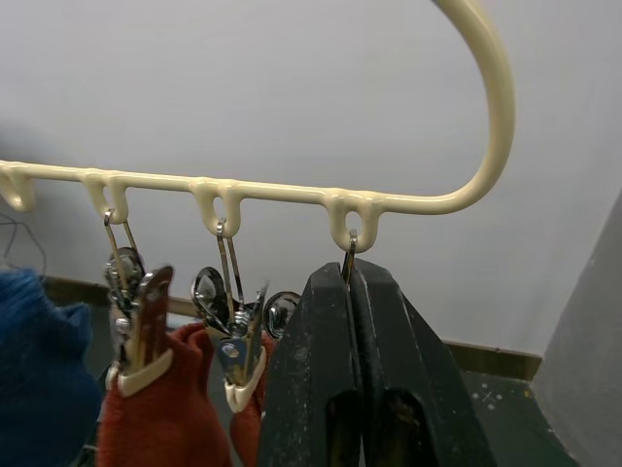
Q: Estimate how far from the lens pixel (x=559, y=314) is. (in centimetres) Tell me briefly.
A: Maybe 80.1 cm.
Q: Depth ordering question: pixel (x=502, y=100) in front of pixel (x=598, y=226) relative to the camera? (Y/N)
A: Y
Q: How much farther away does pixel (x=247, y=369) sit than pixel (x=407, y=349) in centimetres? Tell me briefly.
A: That's about 8.0 cm.
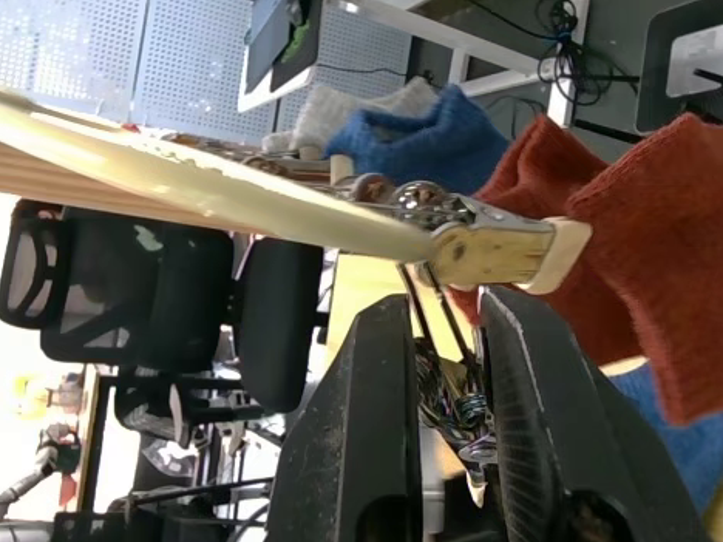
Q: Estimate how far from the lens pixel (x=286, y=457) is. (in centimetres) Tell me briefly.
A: Maybe 7.1 cm.
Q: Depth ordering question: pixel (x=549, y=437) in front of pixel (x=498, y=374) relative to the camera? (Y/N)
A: Y
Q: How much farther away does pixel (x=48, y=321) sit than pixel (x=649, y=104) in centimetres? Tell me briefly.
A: That's about 54.0 cm.
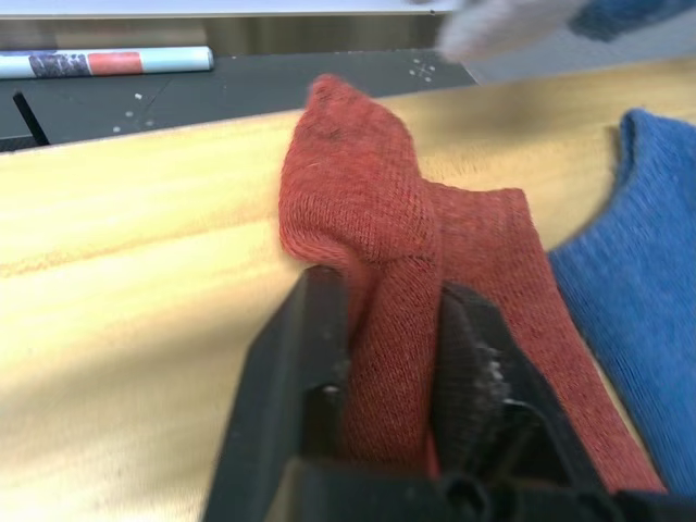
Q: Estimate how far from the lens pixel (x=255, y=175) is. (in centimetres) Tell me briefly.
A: Maybe 12.3 cm.
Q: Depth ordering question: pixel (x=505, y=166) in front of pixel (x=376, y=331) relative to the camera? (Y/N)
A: N
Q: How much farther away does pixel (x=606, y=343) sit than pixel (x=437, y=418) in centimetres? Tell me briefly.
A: That's about 3.1 cm.
